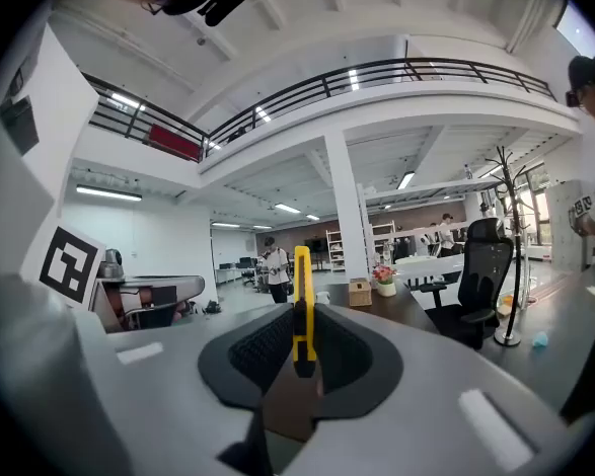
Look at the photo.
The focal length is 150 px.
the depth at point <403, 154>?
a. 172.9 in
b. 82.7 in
b
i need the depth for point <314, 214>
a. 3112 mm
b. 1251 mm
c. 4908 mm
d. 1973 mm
c
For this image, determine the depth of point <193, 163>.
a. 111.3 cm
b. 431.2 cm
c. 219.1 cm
c
